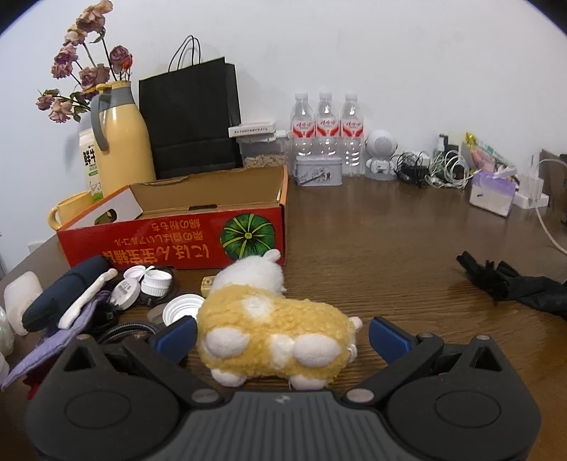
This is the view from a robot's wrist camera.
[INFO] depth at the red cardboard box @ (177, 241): 275 millimeters
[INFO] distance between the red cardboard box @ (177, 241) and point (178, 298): 82 millimeters
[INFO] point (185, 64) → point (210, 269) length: 634 millimeters
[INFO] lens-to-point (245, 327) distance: 142 millimeters
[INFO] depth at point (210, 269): 294 millimeters
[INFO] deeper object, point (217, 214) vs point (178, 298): Point (217, 214)
